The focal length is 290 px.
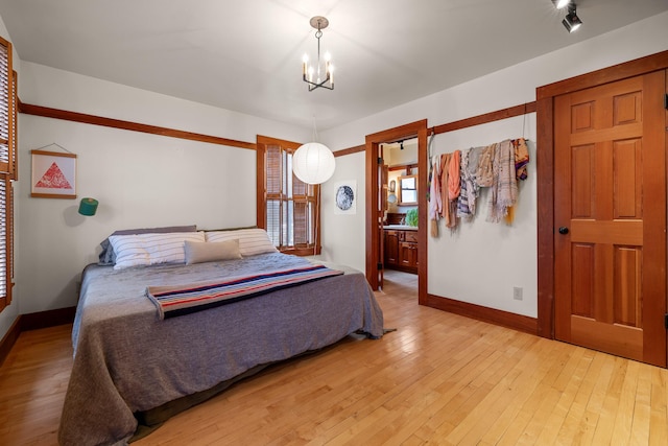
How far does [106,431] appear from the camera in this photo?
142 cm

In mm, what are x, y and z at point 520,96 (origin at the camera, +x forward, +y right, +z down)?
(2854, 1807, -1225)

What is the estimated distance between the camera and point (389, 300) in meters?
3.91

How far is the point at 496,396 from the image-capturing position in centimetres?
184

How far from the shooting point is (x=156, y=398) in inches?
62.5

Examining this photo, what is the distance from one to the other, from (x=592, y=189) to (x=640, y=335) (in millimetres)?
1168

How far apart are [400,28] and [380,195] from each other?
2375 millimetres

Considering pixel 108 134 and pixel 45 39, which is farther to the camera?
pixel 108 134

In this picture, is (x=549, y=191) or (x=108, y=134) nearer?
(x=549, y=191)

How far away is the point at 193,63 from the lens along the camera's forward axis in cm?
284

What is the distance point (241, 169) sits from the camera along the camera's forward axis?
4246mm

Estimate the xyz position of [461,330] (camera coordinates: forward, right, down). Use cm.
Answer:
(287, 125, 105)

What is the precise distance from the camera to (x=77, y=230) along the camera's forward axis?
309 cm

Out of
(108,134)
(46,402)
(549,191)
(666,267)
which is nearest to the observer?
(46,402)

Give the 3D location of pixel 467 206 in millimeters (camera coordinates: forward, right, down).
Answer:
(3131, 1416, -178)

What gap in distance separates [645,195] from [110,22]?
4.26m

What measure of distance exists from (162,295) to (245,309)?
503 millimetres

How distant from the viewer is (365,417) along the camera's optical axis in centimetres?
165

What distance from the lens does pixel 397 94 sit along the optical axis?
141 inches

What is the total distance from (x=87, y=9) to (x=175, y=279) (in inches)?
80.8

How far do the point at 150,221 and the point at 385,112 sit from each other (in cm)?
335

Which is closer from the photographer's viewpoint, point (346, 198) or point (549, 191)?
point (549, 191)

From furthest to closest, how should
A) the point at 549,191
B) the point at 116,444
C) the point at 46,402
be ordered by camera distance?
1. the point at 549,191
2. the point at 46,402
3. the point at 116,444
